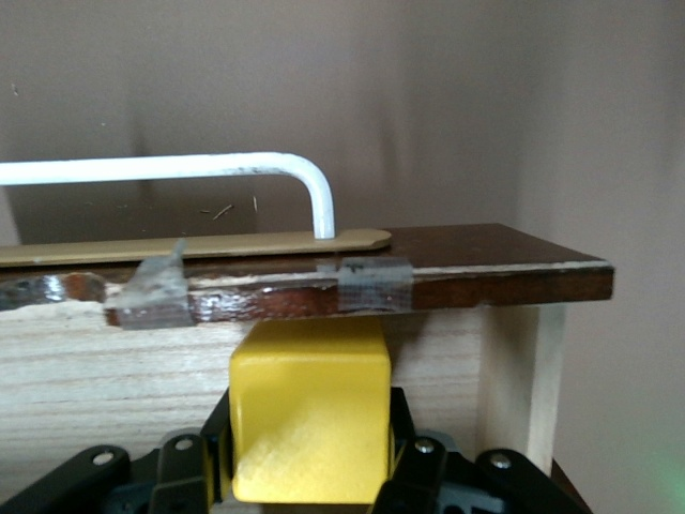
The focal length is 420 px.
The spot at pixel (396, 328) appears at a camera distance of 18.7 cm.
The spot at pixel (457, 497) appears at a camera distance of 10.2 cm.
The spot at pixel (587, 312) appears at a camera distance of 33.0 cm.
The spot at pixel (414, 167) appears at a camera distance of 29.3 cm.
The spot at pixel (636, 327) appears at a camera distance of 33.5 cm.
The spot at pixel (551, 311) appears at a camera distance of 13.6 cm.
